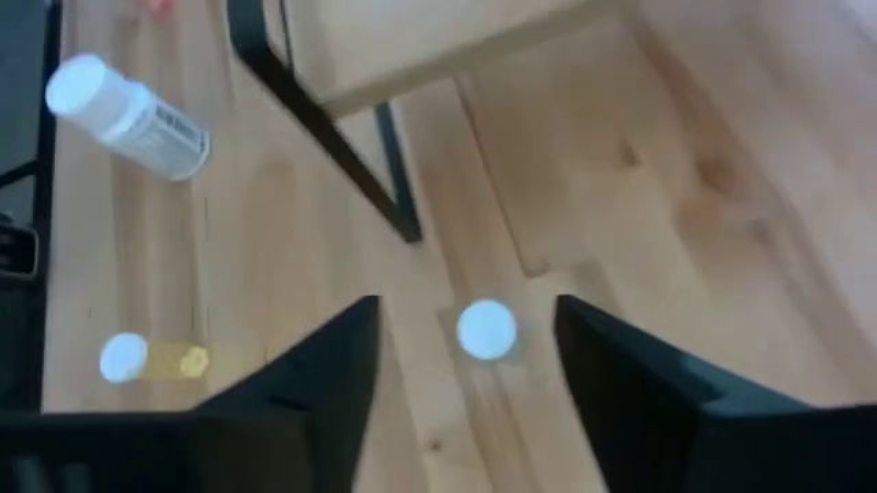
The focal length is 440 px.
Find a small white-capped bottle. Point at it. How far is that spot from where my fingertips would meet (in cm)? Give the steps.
Where the fingertips would meet: pixel (474, 319), depth ~ 10.9 cm
Small white-capped bottle: pixel (485, 330), depth ~ 19.7 cm
Forward = object depth - fingertip depth = 19.7 - 10.9 = 8.8 cm
Right of the fingertips ~ 1.4 cm
Down from the fingertips ~ 2.0 cm
Straight-line distance = sqrt(forward**2 + right**2 + down**2) = sqrt(8.8**2 + 1.4**2 + 2.0**2) = 9.1 cm
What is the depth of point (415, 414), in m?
0.256
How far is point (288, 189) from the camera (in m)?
0.325
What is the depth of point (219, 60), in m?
0.383
